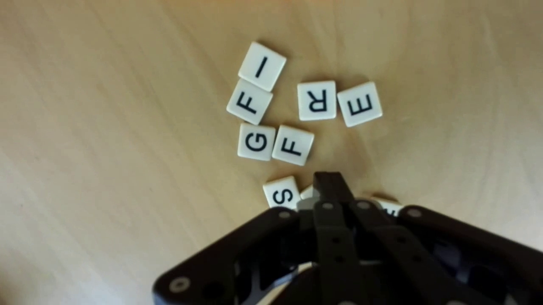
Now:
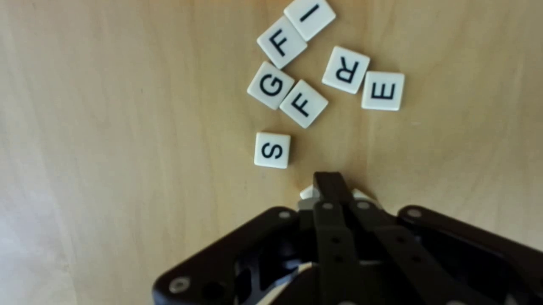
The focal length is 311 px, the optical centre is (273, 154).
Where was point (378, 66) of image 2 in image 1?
[345, 84]
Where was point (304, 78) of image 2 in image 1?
[283, 122]
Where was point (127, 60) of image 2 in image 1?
[127, 170]
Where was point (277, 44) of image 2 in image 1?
[245, 105]
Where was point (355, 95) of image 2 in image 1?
[336, 119]
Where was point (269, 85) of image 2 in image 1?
[255, 142]
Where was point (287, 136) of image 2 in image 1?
[291, 177]
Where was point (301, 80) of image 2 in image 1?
[281, 126]
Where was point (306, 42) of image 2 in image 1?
[270, 92]
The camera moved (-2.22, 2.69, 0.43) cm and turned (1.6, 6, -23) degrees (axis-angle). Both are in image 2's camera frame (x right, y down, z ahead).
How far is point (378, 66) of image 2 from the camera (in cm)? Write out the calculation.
In image 1: (345, 84)
Lens distortion: small
Corrected for the turn = (345, 84) rotated by (-1.6, -6, 23) degrees = (331, 121)
Shift in y = 121 - 66 = 55 px
Pixels from centre = 121 - 154 = -33 px
Depth = (focal length × move down - pixels from centre × move ahead) / shift = (311 × 2.69 - (-33) × 0.43) / 55 = (836.59 - (-14.19)) / 55 = 850.78 / 55 = 15.5 cm
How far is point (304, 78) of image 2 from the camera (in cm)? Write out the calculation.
In image 1: (283, 122)
Lens distortion: small
Corrected for the turn = (283, 122) rotated by (-1.6, -6, 23) degrees = (261, 131)
Shift in y = 131 - 78 = 53 px
Pixels from centre = 131 - 154 = -23 px
Depth = (focal length × move down - pixels from centre × move ahead) / shift = (311 × 2.69 - (-23) × 0.43) / 53 = (836.59 - (-9.89)) / 53 = 846.48 / 53 = 16.0 cm
